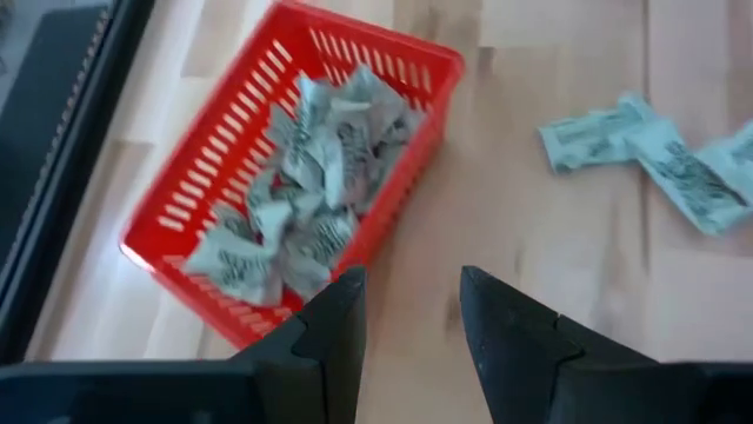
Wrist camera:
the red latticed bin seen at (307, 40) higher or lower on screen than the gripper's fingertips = higher
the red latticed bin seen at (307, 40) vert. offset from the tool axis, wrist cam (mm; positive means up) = +75
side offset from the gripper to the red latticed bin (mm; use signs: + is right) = -51
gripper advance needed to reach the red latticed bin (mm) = 134
